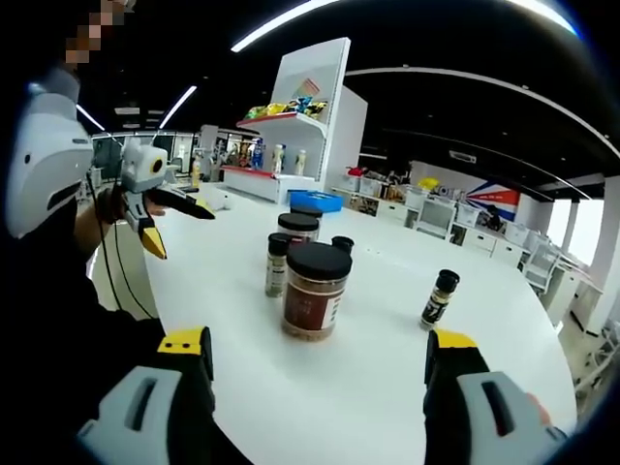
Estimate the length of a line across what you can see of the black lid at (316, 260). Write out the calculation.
Actual size ≈ 7.8 cm
Edges: (287, 253), (349, 269)
Size in pixels = √((349 - 287)² + (269 - 253)²) = 64 px
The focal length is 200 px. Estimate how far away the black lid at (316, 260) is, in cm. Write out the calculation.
Distance = focal length × actual size / size in pixels = 200 × 7.8 / 64 = 24.4 cm
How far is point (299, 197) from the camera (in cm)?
106.3
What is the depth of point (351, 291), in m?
0.412
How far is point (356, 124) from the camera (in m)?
3.328
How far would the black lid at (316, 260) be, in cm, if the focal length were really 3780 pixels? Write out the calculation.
Distance = focal length × actual size / size in pixels = 3780 × 7.8 / 64 = 460.7 cm
